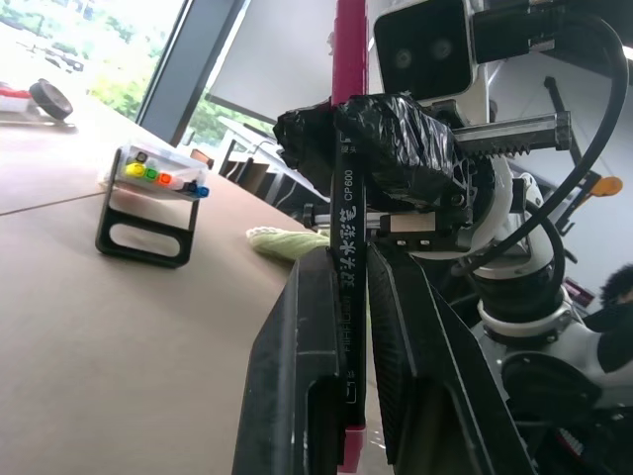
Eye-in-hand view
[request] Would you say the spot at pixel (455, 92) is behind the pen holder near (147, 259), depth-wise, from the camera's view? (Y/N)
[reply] N
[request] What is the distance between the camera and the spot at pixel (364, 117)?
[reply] 9.2 cm, roughly.
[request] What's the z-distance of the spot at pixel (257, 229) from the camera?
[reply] Maybe 47.0 cm.
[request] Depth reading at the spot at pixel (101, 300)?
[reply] 26.7 cm.
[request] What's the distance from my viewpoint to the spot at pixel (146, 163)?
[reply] Depth: 33.1 cm.
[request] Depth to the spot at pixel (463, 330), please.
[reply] Around 6.6 cm.
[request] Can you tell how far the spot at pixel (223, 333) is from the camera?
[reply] Approximately 30.5 cm.
